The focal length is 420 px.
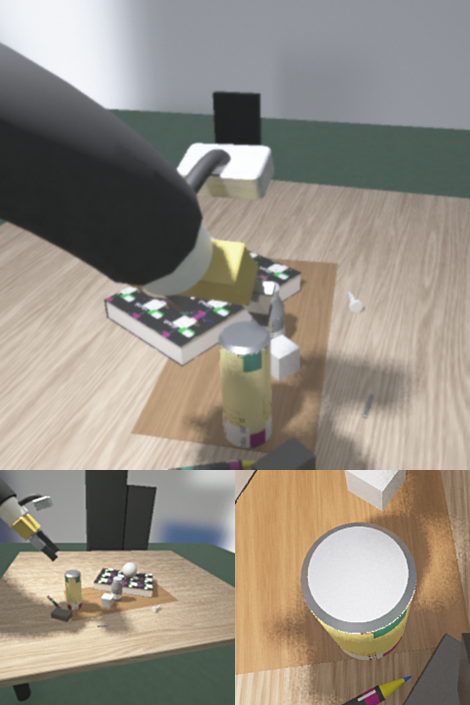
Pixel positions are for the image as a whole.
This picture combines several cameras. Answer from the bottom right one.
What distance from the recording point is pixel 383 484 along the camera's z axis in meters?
0.312

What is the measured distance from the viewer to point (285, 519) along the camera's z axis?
13.69 inches

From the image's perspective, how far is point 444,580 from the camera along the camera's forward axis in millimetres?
325

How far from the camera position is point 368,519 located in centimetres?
34.3

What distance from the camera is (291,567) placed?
1.104 ft

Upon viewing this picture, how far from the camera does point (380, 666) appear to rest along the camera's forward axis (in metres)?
0.313

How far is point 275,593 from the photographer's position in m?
0.332

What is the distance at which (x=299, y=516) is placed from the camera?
0.347 m
